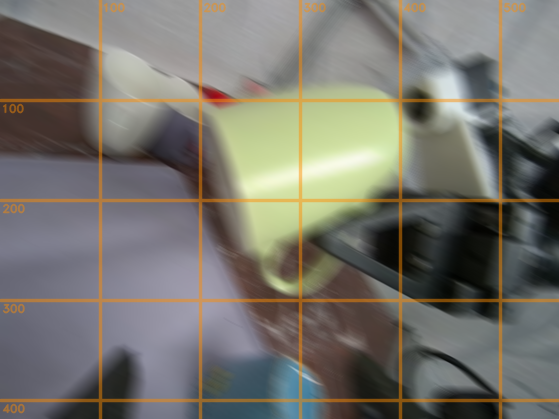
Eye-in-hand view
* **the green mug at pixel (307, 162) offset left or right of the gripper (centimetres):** right by 3
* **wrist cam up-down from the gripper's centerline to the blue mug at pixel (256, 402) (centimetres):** down by 11
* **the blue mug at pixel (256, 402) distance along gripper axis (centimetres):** 5
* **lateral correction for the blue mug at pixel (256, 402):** right
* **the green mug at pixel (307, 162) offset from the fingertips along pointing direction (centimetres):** 5
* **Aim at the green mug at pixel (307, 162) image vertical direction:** up
